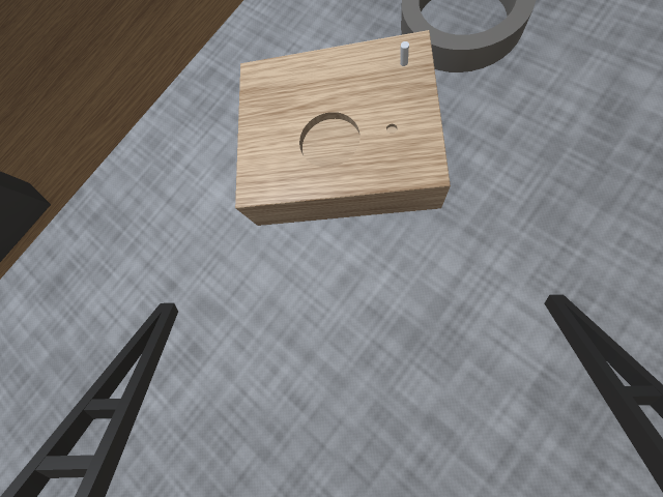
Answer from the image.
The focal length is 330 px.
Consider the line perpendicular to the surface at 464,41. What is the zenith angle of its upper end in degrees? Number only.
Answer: 0
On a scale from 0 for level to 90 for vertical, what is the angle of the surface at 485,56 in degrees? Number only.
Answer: 90
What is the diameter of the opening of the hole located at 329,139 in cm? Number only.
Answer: 4
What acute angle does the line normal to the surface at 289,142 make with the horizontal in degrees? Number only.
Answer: 90
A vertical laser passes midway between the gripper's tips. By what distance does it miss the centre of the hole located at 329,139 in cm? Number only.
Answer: 13
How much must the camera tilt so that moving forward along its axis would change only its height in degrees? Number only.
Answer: 17
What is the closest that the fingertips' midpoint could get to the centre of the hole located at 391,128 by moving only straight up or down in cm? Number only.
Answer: 13
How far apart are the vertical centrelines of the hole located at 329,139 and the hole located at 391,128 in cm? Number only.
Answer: 4
